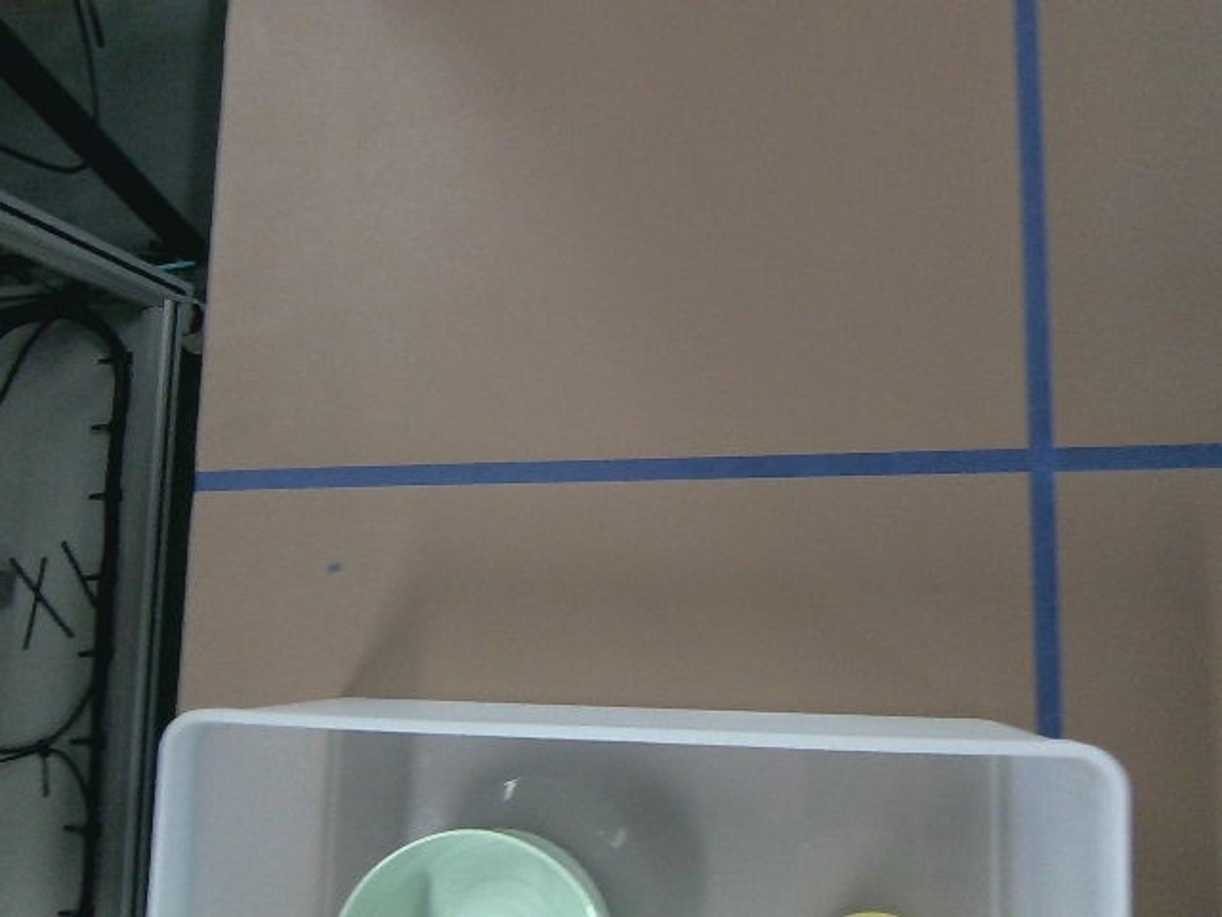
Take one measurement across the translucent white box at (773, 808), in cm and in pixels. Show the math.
True size ≈ 32.0 cm
Endpoints: (157, 808), (1129, 808)
Size in the image = 1129 - 157 = 972 px
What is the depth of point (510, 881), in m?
0.393
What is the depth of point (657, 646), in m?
0.394
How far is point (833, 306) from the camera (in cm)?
39.6
